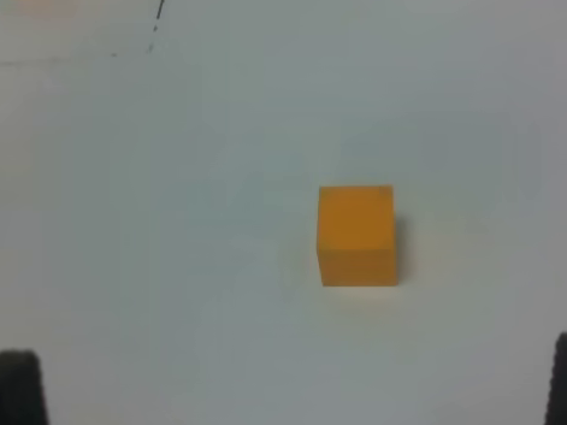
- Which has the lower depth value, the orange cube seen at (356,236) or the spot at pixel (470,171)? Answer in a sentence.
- Comparing the orange cube seen at (356,236) with the spot at pixel (470,171), the nearer to the camera is the orange cube seen at (356,236).
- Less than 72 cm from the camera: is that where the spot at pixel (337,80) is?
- Yes
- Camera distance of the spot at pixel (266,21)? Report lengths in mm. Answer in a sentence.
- Along the camera's viewing axis, the spot at pixel (266,21) is 548 mm out.
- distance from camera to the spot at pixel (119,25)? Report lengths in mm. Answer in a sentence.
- The z-distance from the camera to the spot at pixel (119,25) is 563 mm.
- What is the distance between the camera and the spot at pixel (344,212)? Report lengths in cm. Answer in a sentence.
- Measured from the camera, the spot at pixel (344,212) is 39.2 cm away.
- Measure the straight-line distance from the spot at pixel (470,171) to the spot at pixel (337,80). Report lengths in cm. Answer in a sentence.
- The distance of the spot at pixel (470,171) from the spot at pixel (337,80) is about 11.6 cm.
